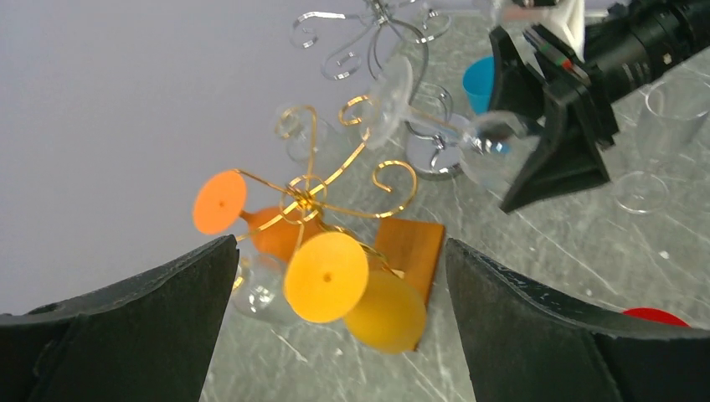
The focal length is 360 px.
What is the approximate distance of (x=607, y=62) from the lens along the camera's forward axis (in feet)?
0.785

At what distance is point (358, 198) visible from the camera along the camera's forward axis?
2.467ft

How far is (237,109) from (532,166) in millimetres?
530

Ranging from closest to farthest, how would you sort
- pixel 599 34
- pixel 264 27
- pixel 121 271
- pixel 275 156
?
pixel 599 34 < pixel 121 271 < pixel 264 27 < pixel 275 156

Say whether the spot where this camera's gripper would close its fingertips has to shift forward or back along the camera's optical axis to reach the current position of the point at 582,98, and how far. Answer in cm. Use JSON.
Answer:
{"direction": "forward", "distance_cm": 7.1}

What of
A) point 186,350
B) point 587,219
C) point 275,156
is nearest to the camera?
point 186,350

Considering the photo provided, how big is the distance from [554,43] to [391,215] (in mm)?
471

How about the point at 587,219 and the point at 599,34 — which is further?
the point at 587,219

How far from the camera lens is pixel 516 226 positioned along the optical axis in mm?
585

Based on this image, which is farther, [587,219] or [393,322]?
[587,219]

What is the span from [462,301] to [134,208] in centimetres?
59.1

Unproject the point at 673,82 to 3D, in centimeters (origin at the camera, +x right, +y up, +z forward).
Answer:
(51.3, 19.4, 57.4)

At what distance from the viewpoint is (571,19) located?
231mm

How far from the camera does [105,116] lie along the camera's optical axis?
0.506 m

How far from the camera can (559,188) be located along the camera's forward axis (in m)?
0.289

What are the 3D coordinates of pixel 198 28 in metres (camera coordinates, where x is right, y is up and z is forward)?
(-0.244, 0.272, 0.560)

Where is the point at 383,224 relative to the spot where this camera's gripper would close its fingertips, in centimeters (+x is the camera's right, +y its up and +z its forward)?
(6.0, -2.1, 52.8)

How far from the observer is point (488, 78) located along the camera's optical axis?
0.576 metres

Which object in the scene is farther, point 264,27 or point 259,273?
point 264,27

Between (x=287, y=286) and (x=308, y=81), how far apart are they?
55.2 centimetres

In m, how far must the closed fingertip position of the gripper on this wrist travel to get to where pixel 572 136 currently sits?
0.191

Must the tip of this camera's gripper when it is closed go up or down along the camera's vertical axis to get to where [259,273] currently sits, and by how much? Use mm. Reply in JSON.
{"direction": "down", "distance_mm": 54}

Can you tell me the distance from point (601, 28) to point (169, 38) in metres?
0.547

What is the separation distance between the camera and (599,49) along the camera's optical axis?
0.241m

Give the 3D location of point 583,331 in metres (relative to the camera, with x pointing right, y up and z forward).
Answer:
(0.039, -0.022, 0.060)

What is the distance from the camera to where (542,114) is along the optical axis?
334 millimetres

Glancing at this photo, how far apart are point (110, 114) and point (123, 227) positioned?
0.578ft
